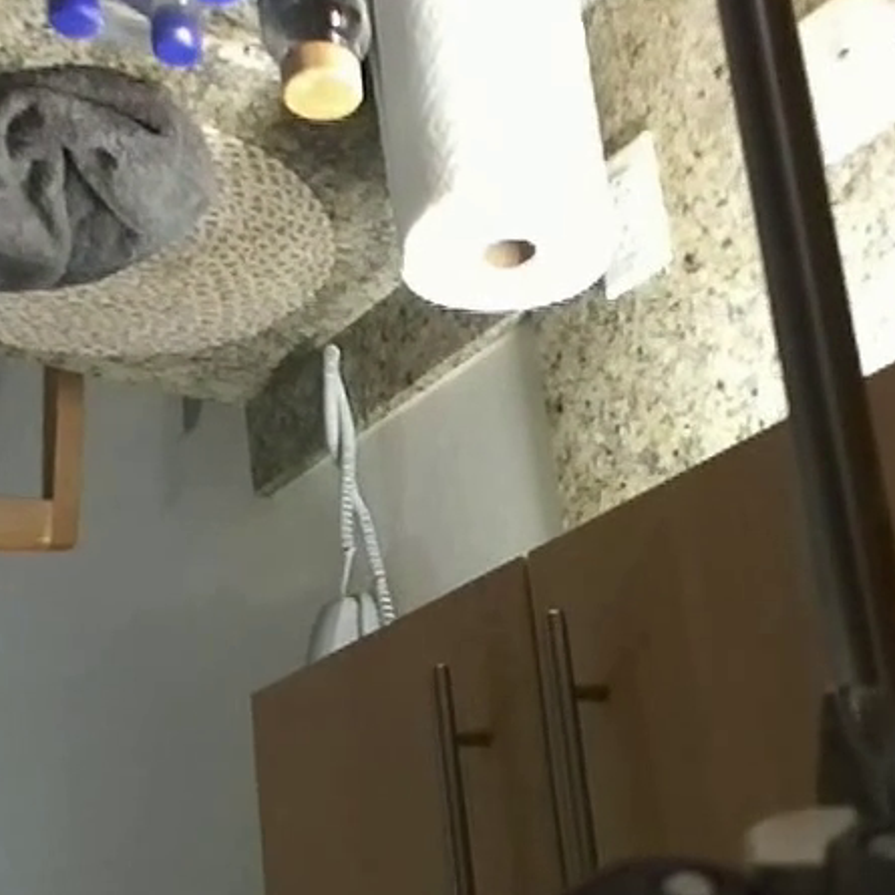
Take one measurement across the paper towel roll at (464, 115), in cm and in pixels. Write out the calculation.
Actual span ≈ 14.9 cm
Opposite edges: (380, 127), (593, 97)
Span in pixels = √((593 − 380)² + (127 − 97)²) = 215 px
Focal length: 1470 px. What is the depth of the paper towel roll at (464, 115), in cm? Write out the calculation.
Depth = focal length × actual span ÷ span in pixels = 1470 × 14.9 ÷ 215 = 101.9 cm
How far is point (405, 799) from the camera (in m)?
0.805
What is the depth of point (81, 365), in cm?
143.9
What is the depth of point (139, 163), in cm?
105.2
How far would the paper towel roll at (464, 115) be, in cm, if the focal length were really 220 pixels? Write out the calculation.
Depth = focal length × actual span ÷ span in pixels = 220 × 14.9 ÷ 215 = 15.2 cm
